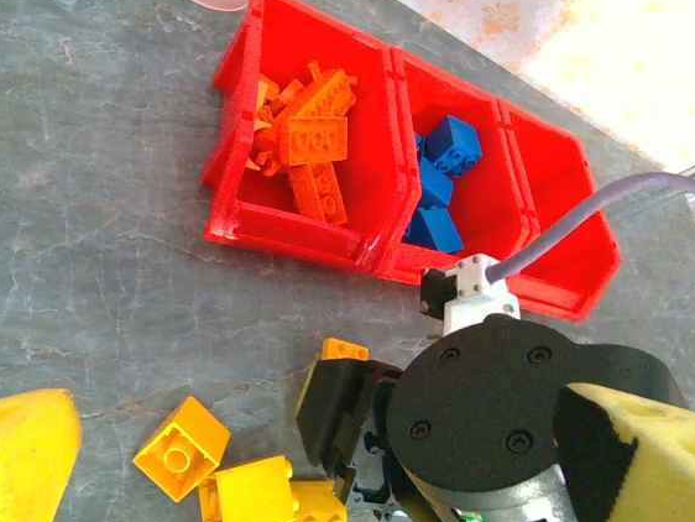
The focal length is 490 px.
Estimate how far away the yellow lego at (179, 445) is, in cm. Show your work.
Real size ≈ 3.4 cm
Edges: (160, 427), (210, 474)
Apparent size = √((210 − 160)² + (474 − 427)²) = 69 px
Depth = focal length × real size / apparent size = 490 × 3.4 / 69 = 24.1 cm
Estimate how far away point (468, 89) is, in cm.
42.5
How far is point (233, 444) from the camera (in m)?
0.276
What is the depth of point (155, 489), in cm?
24.8
